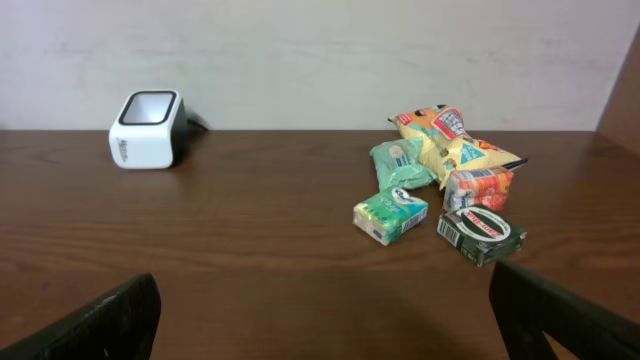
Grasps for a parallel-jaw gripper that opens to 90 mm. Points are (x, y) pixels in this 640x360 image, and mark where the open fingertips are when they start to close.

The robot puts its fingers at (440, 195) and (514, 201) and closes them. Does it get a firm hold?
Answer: Yes

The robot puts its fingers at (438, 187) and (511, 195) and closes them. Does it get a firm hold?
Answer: Yes

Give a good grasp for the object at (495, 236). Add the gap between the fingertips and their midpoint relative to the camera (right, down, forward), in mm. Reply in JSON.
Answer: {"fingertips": [[439, 195], [515, 201]], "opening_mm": 88, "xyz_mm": [192, 24, 388]}

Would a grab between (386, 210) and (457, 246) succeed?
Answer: No

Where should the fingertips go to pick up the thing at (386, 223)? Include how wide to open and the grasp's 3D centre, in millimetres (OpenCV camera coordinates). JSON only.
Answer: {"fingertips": [[346, 215], [402, 248]], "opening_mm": 77, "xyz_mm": [62, 58, 359]}

